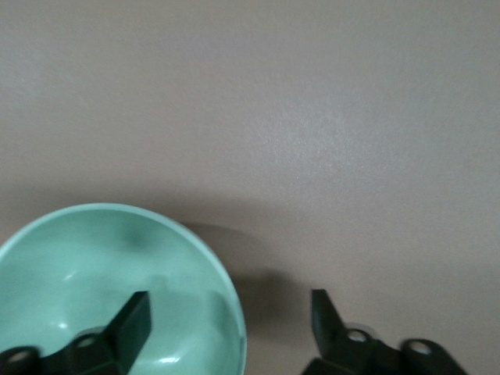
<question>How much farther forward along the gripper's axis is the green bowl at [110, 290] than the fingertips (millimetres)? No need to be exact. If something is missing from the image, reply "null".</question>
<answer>27 millimeters</answer>
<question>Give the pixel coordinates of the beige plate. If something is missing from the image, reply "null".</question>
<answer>null</answer>
